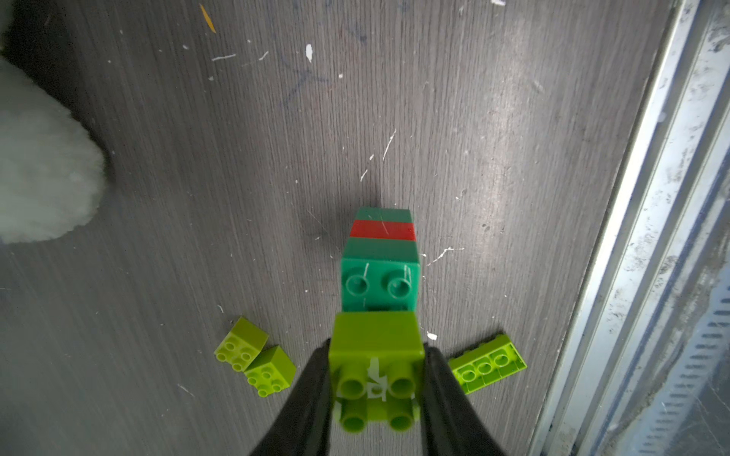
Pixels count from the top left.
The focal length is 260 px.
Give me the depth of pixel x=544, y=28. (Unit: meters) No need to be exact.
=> 0.15 m
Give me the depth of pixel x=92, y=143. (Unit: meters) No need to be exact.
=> 0.17 m
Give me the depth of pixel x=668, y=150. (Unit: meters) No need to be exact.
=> 0.17 m
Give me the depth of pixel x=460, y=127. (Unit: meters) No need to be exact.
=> 0.17 m
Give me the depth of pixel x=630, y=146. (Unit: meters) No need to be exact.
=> 0.17 m
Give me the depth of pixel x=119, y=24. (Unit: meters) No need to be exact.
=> 0.16 m
